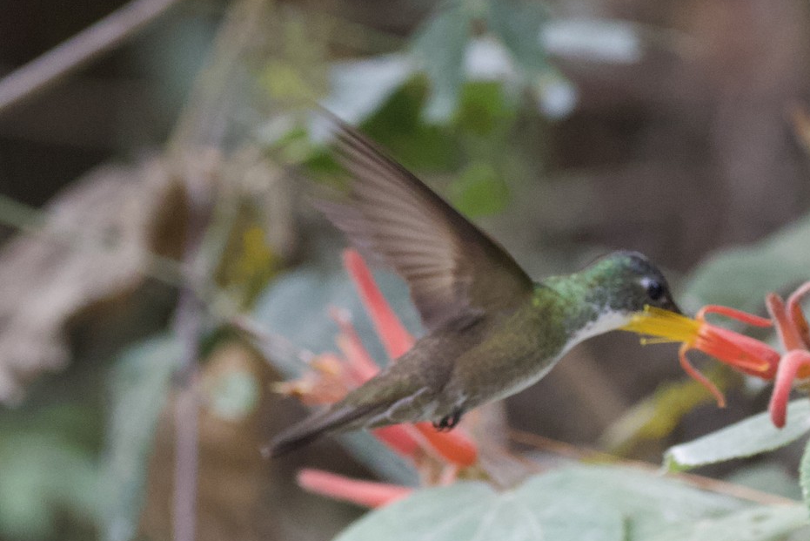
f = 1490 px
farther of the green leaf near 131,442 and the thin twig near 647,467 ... the green leaf
